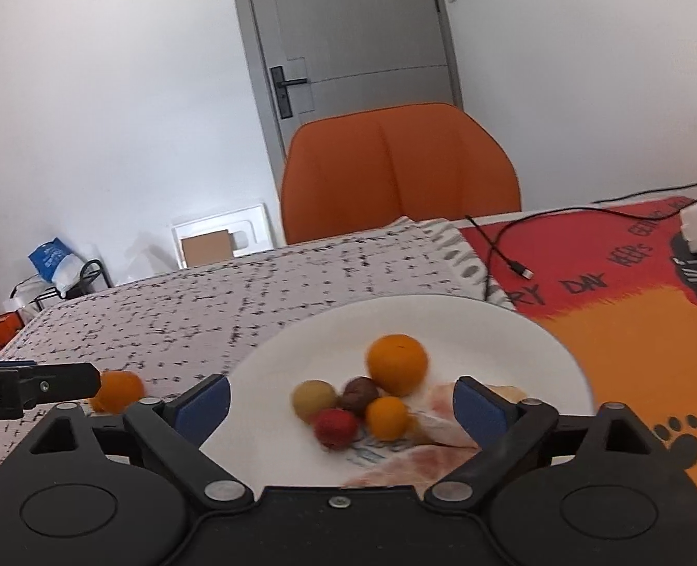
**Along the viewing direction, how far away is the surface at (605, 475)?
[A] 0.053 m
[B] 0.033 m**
A

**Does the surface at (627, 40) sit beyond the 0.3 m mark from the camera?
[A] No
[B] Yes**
B

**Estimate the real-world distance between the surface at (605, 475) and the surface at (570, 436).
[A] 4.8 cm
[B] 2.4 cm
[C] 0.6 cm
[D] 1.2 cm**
B

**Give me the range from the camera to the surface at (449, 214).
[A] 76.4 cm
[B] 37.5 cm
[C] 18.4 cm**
A

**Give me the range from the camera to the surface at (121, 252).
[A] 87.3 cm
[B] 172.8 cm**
B

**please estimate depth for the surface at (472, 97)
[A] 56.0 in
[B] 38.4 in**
A

